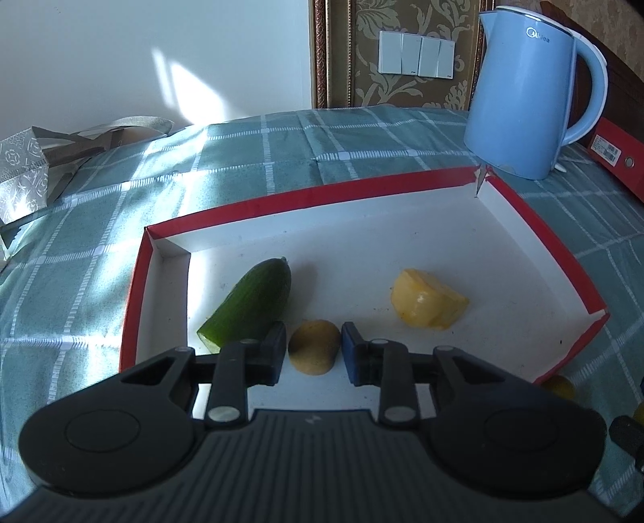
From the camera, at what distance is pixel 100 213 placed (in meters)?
0.284

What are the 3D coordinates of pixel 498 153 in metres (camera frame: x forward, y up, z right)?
(0.333, 0.138, 0.253)

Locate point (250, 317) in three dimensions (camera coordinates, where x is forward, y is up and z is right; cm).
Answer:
(15.2, -3.2, -3.2)

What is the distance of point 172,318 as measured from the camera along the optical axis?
188mm

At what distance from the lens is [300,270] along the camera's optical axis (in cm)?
21.5

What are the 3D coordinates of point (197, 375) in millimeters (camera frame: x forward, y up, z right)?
(89, -40, -38)

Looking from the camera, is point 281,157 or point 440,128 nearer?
point 281,157

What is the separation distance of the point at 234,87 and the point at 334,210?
18.43 inches

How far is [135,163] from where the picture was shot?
1.186ft

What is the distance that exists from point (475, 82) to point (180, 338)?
2.387 feet

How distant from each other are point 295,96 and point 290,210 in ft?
1.449

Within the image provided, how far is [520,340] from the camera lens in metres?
0.165

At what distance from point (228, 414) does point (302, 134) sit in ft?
1.296

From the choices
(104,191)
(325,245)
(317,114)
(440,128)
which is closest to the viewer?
(325,245)

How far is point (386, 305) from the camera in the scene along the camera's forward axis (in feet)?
0.631

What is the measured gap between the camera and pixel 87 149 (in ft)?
1.324

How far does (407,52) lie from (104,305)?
0.622 m

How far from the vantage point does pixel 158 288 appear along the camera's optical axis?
205 mm

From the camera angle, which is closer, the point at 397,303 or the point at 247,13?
the point at 397,303

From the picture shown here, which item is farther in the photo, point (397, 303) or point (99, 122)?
point (99, 122)

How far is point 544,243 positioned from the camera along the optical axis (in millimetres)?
198

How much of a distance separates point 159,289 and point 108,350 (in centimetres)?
6.2

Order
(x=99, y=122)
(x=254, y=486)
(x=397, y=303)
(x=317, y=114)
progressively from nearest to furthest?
1. (x=254, y=486)
2. (x=397, y=303)
3. (x=317, y=114)
4. (x=99, y=122)
